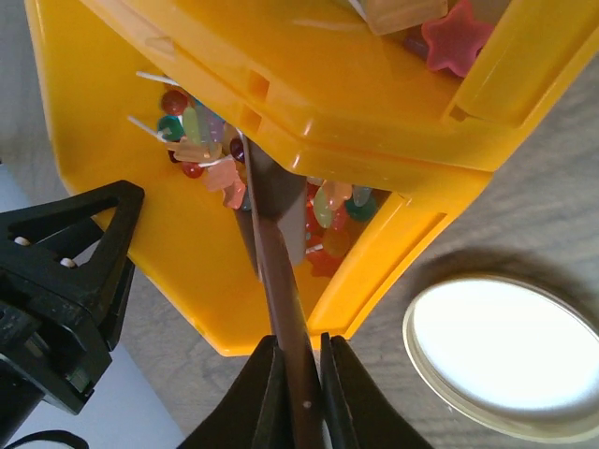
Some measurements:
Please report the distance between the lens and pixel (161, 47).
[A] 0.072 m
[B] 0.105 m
[B] 0.105 m
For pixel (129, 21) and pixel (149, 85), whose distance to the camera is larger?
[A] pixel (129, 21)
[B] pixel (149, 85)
[B] pixel (149, 85)
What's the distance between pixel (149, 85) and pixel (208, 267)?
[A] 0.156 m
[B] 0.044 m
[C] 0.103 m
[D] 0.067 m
[C] 0.103 m
